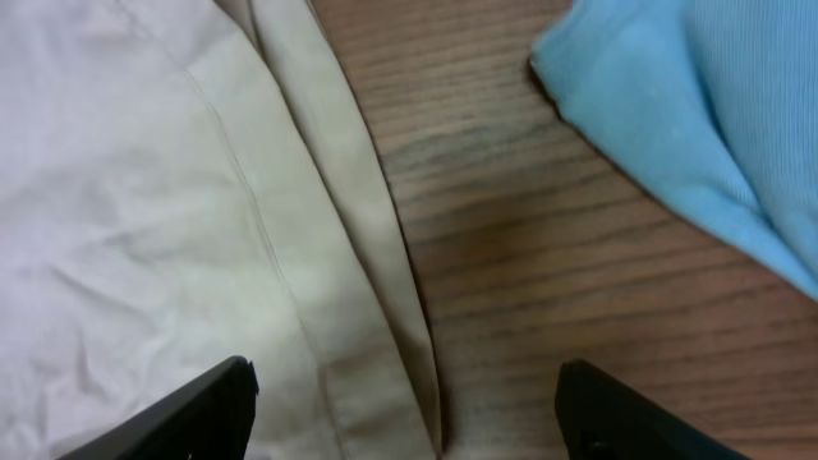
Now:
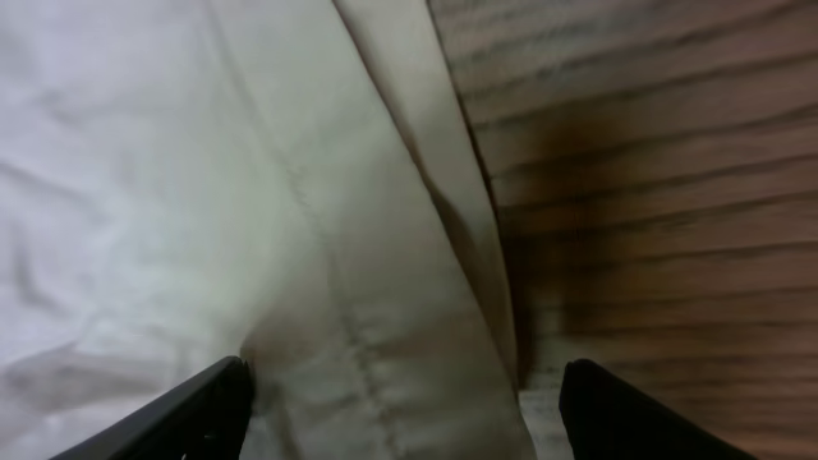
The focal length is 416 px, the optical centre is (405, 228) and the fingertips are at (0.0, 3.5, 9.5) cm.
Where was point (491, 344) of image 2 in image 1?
[427, 425]
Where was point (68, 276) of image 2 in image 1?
[118, 373]
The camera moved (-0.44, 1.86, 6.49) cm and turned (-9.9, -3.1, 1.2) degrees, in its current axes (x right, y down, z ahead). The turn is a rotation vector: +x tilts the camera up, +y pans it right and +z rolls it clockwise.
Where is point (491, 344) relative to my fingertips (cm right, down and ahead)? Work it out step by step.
Match in image 1: (427, 425)
Lens distortion: small
With the camera's turn undone = (427, 425) rotated by (9.9, 3.1, -1.2) degrees = (451, 343)
Disparity in x = 451 - 491 = -40 px
Pixels from centre = 451 - 405 = 46 px
Depth = (focal length · move right - pixels from centre · move ahead) / disparity = (416 · (-0.44) - 46 · 6.49) / (-40) = (-183.04 - 298.54) / (-40) = -481.58 / (-40) = 12.0 cm
Right of the camera = (x - centre x) · depth / focal length = (491 - 405) · 12.0 / 416 = 2.5 cm
Down from the camera = (y - centre y) · depth / focal length = (344 - 228) · 12.0 / 416 = 3.3 cm
From the fingertips = (right, down, depth) - fingertips = (2.5, 3.3, 12.0) - (0.0, 3.5, 9.5) = (2.5, -0.2, 2.5) cm
Between the fingers? no
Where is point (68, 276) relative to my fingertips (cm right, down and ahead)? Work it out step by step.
Match in image 1: (118, 373)
Lens distortion: small
With the camera's turn undone = (118, 373) rotated by (9.9, 3.1, -1.2) degrees = (164, 298)
Disparity in x = 164 - 68 = 96 px
Pixels from centre = 164 - 405 = -241 px
Depth = (focal length · move right - pixels from centre · move ahead) / disparity = (416 · (-0.44) - (-241) · 6.49) / 96 = (-183.04 - (-1564.09)) / 96 = 1381.05 / 96 = 14.4 cm
Right of the camera = (x - centre x) · depth / focal length = (68 - 405) · 14.4 / 416 = -11.7 cm
Down from the camera = (y - centre y) · depth / focal length = (276 - 228) · 14.4 / 416 = 1.7 cm
From the fingertips = (right, down, depth) - fingertips = (-11.7, 1.7, 14.4) - (0.0, 3.5, 9.5) = (-11.7, -1.8, 4.9) cm
Between the fingers? no
